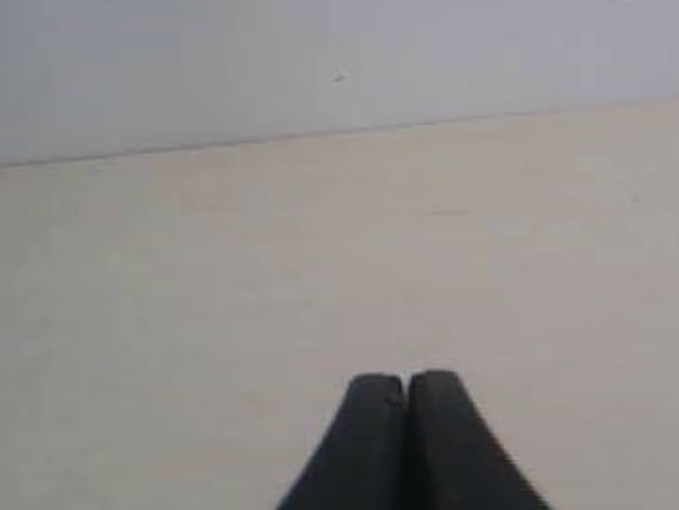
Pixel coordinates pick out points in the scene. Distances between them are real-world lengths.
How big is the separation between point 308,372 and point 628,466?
153 mm

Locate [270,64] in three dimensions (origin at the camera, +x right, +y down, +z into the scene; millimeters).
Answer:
(-48, -133, 657)

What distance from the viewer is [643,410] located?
386 mm

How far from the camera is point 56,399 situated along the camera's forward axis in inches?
18.16

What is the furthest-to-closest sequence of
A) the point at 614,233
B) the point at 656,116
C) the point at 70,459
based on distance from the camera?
1. the point at 656,116
2. the point at 614,233
3. the point at 70,459

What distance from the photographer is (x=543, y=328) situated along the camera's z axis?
44.3cm

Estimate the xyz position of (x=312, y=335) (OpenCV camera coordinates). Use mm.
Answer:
(-13, 40, 474)

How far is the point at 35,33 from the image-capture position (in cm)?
66.1

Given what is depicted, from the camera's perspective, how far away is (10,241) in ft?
2.009

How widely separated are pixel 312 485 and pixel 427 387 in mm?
26

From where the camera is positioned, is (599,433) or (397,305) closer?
(599,433)

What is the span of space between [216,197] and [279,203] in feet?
0.151

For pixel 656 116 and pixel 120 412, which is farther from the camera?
pixel 656 116

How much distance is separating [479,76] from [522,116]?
4.1 centimetres

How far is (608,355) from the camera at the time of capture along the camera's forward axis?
0.418 meters

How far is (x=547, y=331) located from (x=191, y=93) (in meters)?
0.343

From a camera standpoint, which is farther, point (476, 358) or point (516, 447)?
point (476, 358)

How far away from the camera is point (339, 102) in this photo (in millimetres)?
667

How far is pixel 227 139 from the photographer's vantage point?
69.0cm

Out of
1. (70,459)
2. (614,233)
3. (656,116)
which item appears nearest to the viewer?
(70,459)

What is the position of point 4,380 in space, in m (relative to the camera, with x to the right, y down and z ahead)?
(-0.163, 0.060, 0.483)

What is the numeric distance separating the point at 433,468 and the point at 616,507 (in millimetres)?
276

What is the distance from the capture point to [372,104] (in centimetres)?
66.5
